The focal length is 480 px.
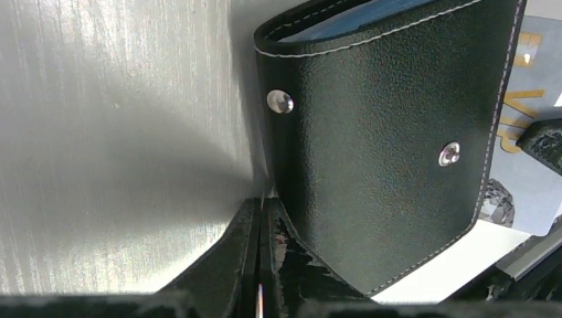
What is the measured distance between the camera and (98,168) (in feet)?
0.360

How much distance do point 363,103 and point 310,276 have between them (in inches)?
2.16

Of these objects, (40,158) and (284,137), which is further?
(284,137)

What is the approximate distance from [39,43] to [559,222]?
472mm

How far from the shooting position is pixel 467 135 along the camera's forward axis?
15.1cm

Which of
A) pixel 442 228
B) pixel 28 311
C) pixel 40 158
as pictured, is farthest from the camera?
pixel 442 228

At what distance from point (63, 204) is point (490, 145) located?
0.432 feet

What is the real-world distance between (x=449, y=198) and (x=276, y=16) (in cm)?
8.8

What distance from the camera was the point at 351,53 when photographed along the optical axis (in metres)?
0.113

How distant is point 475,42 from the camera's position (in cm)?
13.1

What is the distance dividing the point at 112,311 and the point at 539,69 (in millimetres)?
155

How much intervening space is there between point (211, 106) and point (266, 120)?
0.049 ft

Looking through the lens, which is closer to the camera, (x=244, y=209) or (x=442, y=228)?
(x=244, y=209)

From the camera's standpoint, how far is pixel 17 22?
0.278ft

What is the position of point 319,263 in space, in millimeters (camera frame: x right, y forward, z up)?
(7, 93, -20)

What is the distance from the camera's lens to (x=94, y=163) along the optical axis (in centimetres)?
10.8

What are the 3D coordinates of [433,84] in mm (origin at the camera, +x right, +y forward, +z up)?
(42, 132, 21)

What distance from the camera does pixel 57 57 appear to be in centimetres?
9.2

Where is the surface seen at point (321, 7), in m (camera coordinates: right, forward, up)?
(0.011, 0.125, 0.040)

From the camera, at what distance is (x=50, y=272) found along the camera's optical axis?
11.4cm

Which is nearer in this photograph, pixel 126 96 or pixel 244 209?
pixel 126 96

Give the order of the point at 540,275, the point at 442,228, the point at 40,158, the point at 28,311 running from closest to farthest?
the point at 28,311, the point at 40,158, the point at 442,228, the point at 540,275

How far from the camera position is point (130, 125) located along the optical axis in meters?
0.109
